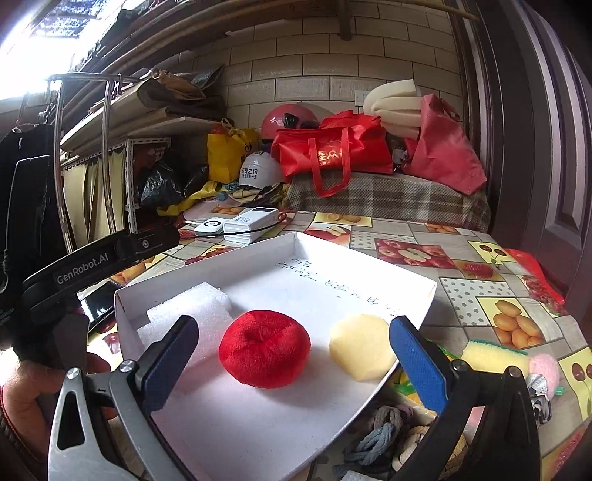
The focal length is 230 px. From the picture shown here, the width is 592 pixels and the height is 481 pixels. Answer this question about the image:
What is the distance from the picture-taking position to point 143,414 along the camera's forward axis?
4.2 centimetres

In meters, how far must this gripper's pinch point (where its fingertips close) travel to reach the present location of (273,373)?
0.05

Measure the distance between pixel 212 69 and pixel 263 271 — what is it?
118.7 centimetres

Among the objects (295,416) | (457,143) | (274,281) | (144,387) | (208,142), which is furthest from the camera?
(208,142)

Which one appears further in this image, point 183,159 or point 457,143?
point 183,159

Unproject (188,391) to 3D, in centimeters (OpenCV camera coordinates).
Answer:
(-8.8, 11.8, 15.0)

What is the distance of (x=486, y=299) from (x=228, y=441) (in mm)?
383

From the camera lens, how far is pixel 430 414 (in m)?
0.11

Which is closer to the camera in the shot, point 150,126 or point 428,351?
point 428,351

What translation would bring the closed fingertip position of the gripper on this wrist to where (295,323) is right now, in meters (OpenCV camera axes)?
(0.001, 0.020, 0.042)

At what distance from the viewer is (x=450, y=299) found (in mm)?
271

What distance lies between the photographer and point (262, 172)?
2.870 feet

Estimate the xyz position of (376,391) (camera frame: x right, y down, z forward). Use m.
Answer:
(0.054, 0.091, 0.120)

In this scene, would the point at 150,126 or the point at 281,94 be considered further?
the point at 281,94

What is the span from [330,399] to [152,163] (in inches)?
48.76

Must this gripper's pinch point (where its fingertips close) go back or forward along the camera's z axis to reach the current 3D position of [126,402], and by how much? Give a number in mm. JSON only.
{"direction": "back", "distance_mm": 85}

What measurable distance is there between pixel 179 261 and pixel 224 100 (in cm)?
107.3

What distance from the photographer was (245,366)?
14.0 cm

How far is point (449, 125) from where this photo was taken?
548 mm

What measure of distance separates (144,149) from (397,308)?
3.992ft

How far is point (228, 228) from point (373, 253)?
298 millimetres

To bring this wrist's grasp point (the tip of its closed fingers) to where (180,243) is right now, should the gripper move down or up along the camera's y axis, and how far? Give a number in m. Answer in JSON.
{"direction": "up", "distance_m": 0.052}

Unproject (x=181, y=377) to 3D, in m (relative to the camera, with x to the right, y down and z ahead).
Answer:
(-0.099, 0.112, 0.161)

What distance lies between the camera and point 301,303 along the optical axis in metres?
0.28

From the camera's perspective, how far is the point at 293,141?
2.397 ft

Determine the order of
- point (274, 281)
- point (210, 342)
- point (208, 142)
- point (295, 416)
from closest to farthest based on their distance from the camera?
point (295, 416) → point (210, 342) → point (274, 281) → point (208, 142)

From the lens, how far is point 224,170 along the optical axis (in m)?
0.91
